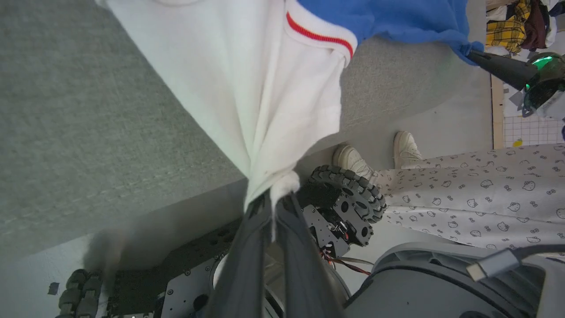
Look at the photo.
Depth reading at pixel (x=149, y=148)?
(A) 11.2 cm (B) 21.5 cm (C) 5.8 cm
A
Work out how far pixel (x=54, y=187) is from the camera's viewpoint.
(A) 20.3 cm (B) 43.4 cm (C) 9.5 cm (D) 93.0 cm
C
From where the camera stands, is pixel (x=180, y=126) or pixel (x=388, y=49) closer?
(A) pixel (x=180, y=126) (B) pixel (x=388, y=49)
A
For the log: distance between pixel (x=149, y=148) and pixel (x=391, y=34)?
(A) 33.4 cm (B) 85.2 cm (C) 20.9 cm (D) 53.4 cm
C
At what distance from the camera does pixel (x=404, y=58) appear?
(A) 22.7 cm (B) 12.5 cm
A
